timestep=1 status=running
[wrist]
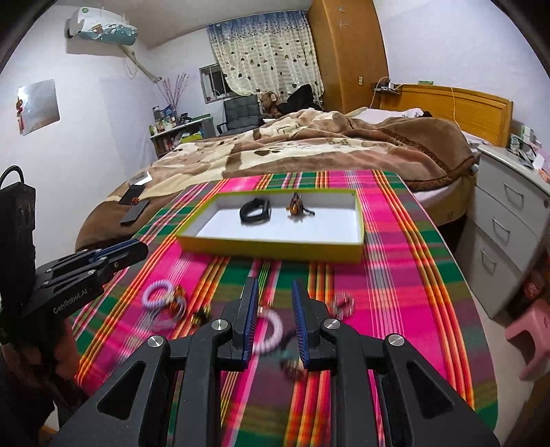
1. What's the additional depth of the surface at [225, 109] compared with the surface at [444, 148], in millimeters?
1765
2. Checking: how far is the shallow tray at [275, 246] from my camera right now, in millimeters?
268
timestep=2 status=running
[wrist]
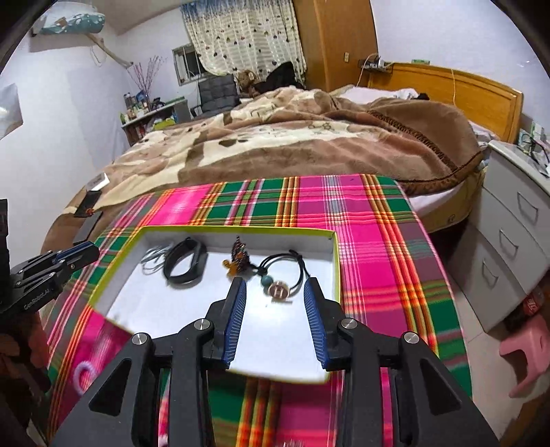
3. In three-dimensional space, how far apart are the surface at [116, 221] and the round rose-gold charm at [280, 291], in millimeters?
412
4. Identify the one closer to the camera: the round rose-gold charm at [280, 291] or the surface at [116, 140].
round rose-gold charm at [280, 291]
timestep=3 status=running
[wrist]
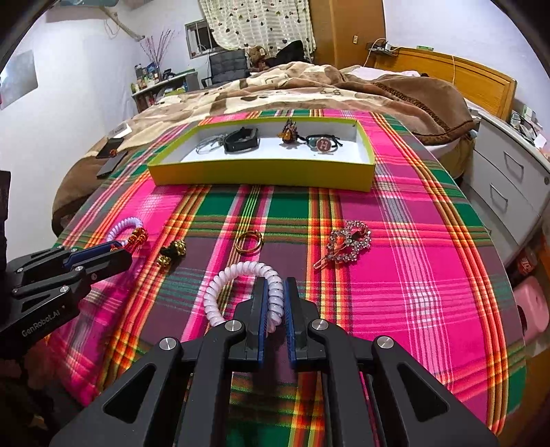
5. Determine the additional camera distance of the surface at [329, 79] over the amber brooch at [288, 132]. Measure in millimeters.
759
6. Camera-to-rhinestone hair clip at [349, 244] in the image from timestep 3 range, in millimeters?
152
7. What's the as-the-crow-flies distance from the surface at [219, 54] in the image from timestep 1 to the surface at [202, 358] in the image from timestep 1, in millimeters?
3037
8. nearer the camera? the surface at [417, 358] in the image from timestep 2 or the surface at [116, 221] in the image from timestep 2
surface at [417, 358] in the image from timestep 2
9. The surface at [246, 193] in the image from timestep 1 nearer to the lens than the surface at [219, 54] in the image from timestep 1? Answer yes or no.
yes
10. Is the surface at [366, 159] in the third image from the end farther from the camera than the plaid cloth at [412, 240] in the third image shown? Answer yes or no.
yes
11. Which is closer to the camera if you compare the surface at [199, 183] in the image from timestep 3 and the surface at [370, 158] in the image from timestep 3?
surface at [370, 158] in the image from timestep 3
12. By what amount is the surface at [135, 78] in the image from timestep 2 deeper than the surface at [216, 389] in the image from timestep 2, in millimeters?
1571
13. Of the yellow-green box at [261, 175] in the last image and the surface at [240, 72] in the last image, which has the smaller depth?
yellow-green box at [261, 175] in the last image
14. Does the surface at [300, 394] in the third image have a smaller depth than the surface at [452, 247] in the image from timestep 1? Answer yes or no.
yes
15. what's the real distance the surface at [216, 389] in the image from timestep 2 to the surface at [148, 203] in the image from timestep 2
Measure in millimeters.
411
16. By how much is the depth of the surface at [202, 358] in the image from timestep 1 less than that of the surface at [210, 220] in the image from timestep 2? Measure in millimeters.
267
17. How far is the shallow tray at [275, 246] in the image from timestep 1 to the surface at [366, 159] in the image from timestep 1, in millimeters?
644
